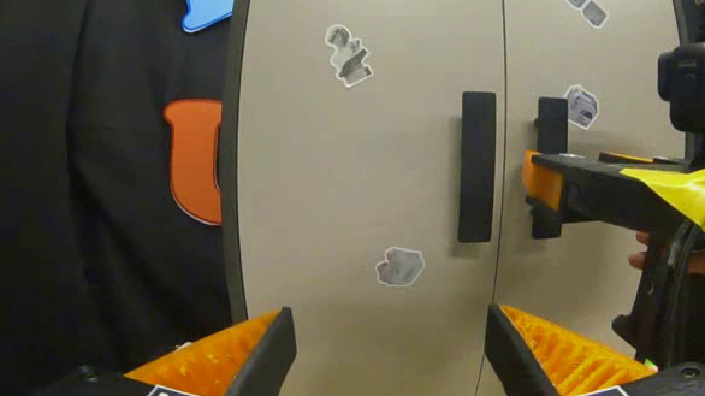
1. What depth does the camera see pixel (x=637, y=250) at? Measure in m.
about 0.359 m
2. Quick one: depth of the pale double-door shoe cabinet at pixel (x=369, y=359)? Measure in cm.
about 38.3 cm
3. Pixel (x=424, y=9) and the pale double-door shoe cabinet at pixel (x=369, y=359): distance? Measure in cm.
about 40.5 cm
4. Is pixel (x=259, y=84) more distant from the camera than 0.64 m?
no
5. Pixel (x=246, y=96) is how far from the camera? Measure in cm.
about 32.6 cm
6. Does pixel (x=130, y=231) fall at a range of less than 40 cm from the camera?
no
